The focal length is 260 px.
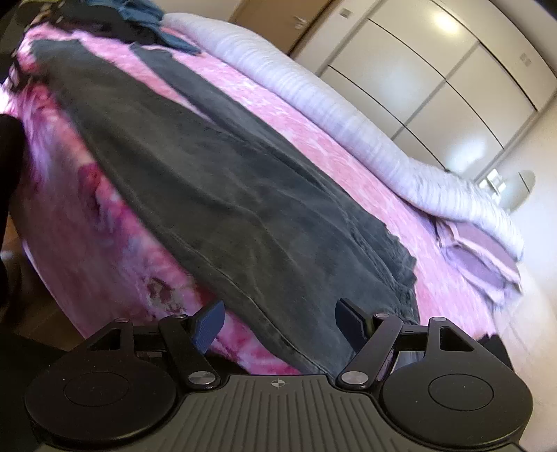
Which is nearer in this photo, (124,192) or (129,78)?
(124,192)

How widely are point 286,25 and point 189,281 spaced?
7.516ft

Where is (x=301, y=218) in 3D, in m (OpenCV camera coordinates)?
(0.033, -0.022, 0.318)

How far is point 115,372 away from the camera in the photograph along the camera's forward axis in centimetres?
5.0

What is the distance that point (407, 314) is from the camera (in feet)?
1.055

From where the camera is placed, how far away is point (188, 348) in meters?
0.068

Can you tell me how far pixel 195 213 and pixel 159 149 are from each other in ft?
0.339

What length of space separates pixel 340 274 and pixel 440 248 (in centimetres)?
73.6

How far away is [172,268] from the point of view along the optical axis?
21.0 centimetres

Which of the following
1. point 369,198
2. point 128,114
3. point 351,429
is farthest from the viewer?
point 369,198

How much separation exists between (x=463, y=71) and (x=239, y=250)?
2435 millimetres

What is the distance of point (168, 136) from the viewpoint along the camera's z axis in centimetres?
30.4

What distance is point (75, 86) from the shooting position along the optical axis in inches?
9.57

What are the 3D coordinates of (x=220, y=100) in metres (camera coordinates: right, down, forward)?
(-0.112, -0.283, 0.482)

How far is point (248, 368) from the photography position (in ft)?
0.720

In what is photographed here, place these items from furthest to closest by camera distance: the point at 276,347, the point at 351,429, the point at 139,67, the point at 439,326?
1. the point at 139,67
2. the point at 276,347
3. the point at 439,326
4. the point at 351,429

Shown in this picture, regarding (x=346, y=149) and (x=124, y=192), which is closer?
(x=124, y=192)

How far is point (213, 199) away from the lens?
0.843ft

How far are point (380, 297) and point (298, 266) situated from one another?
0.434ft

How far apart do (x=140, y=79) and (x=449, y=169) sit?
2274 millimetres

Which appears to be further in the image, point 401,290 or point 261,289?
point 401,290

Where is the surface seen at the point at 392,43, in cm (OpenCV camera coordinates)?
(98.1, -160.8, 154.6)

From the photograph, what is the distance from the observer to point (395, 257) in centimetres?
44.0
